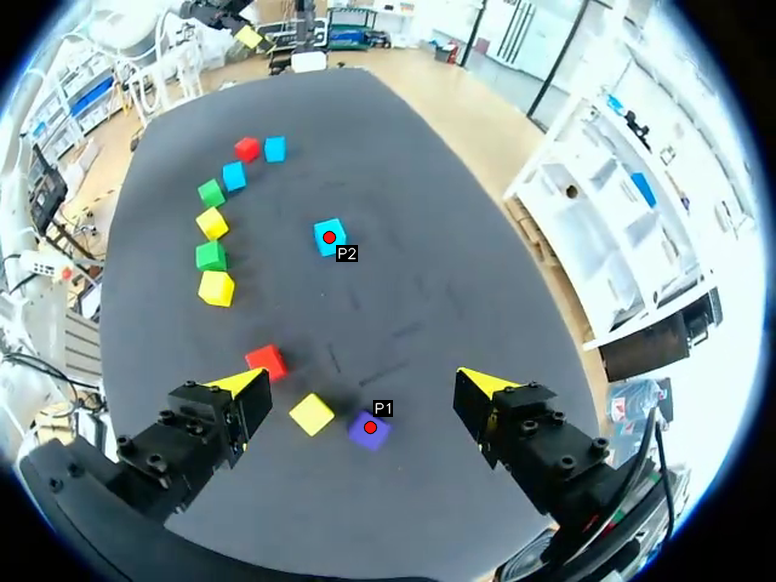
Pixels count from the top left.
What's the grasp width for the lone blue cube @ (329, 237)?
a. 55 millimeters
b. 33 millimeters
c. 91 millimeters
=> b
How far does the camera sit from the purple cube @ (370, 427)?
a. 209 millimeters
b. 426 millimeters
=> a
